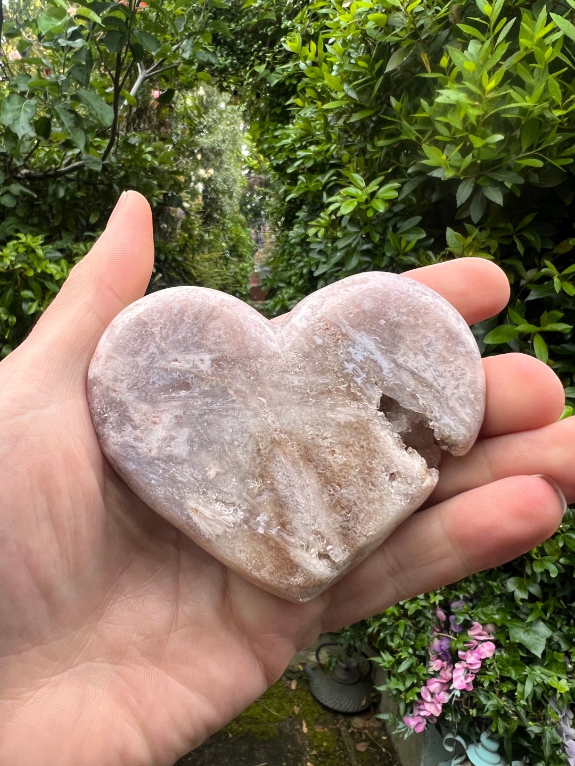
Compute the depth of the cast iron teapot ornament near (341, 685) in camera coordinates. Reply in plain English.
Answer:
It's about 1262 mm away.
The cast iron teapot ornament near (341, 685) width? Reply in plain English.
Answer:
144 mm, roughly.
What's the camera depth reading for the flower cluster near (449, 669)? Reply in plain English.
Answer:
Roughly 897 mm.
